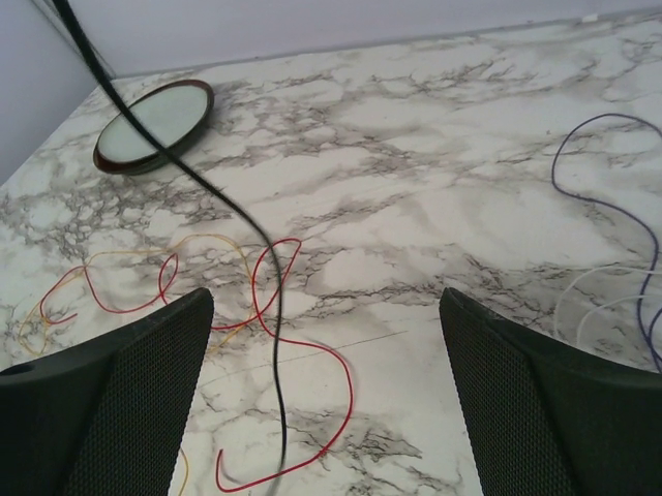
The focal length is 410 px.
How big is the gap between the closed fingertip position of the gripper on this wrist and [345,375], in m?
0.17

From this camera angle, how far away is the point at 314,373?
0.31m

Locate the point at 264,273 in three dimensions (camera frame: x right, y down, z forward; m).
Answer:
(-0.066, 0.022, 0.390)

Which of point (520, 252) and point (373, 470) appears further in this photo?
point (520, 252)

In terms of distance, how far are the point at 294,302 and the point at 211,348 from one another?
0.277 ft

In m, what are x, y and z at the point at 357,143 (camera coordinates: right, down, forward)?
(0.027, -0.121, 0.457)

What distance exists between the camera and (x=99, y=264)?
48.5 centimetres

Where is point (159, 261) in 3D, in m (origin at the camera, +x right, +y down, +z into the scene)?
(-0.193, 0.013, 0.451)

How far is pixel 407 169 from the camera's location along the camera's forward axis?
1.340ft

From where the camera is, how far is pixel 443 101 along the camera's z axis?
1.482ft

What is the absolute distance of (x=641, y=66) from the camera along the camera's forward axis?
387 millimetres

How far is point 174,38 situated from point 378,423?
75.5 centimetres

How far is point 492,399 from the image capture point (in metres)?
0.10

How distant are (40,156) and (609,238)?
86.3 cm

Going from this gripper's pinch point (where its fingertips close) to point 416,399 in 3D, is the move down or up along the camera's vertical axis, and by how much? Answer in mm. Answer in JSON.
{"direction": "down", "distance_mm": 85}

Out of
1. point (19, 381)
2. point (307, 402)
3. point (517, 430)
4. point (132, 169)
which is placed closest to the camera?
point (19, 381)

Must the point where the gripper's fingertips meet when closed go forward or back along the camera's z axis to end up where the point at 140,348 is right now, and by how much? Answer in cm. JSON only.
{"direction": "back", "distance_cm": 5.5}

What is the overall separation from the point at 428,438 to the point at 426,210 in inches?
7.65

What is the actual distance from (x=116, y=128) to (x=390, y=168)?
1.500ft

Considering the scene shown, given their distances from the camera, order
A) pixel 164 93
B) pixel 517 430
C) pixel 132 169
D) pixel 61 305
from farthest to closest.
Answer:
pixel 164 93, pixel 132 169, pixel 61 305, pixel 517 430

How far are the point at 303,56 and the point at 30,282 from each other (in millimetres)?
491

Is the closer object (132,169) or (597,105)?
(597,105)

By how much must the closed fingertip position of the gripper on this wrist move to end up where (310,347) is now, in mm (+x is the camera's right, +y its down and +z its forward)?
(-12, 61, 179)

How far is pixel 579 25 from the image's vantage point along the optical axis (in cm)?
45.3

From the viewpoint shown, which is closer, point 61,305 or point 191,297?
point 191,297

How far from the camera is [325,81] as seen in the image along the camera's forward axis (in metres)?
0.56

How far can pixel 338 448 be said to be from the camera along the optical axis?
0.28 m
